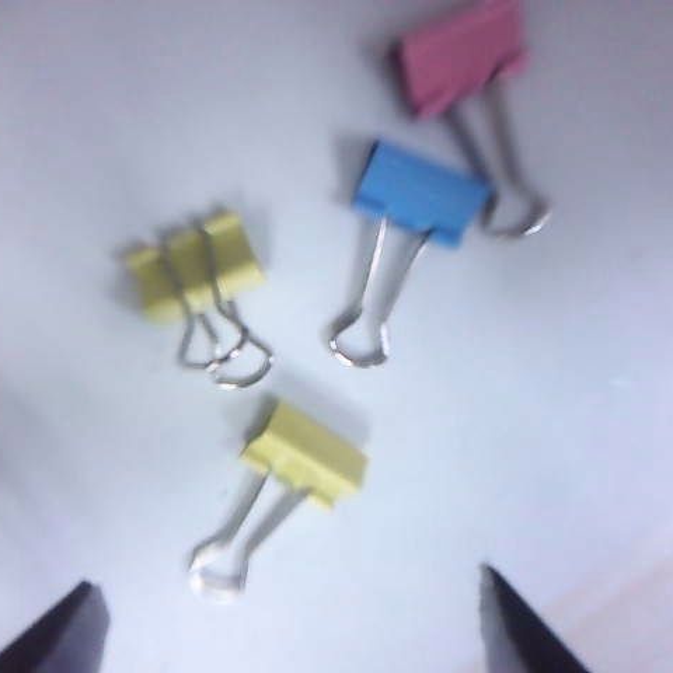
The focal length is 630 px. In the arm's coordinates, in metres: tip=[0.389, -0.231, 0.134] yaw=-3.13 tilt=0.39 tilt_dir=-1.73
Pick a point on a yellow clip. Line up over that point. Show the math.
Yellow clip: pixel (318, 468)
Going straight down, the gripper lands at: (295, 473)
Gap right in the picture ≈ 0.006 m
Gap up in the picture ≈ 0.001 m
Picture right, in the arm's axes = (cos(yaw), sin(yaw)) = (cos(-3.13), sin(-3.13)) = (-1.000, -0.012)
Picture up, in the arm's axes = (-sin(yaw), cos(yaw)) = (0.012, -1.000)
Move = gap right × picture right + gap up × picture up = 0.006 × (-1.000, -0.012) + 0.001 × (0.012, -1.000) = (-0.006, -0.001) m
Target = tip + move = (0.389, -0.231) + (-0.006, -0.001) = (0.383, -0.232) m
Length of the move = √((-0.006)² + (-0.001)²) = 0.006 m
Lined up to begin with (within 0.02 m)? 0.006 < 0.02, so yes
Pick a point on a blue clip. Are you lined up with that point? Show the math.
Blue clip: pixel (425, 196)
Going straight down, the gripper lands at: (295, 473)
Gap right in the picture ≈ 0.027 m
Gap up in the picture ≈ 0.063 m
Picture right, in the arm's axes = (cos(yaw), sin(yaw)) = (cos(-3.13), sin(-3.13)) = (-1.000, -0.012)
Picture up, in the arm's axes = (-sin(yaw), cos(yaw)) = (0.012, -1.000)
Move = gap right × picture right + gap up × picture up = 0.027 × (-1.000, -0.012) + 0.063 × (0.012, -1.000) = (-0.026, -0.063) m
Target = tip + move = (0.389, -0.231) + (-0.026, -0.063) = (0.363, -0.294) m
Length of the move = √((-0.026)² + (-0.063)²) = 0.068 m
Lined up (within 0.02 m)? 0.068 ≥ 0.02, so no
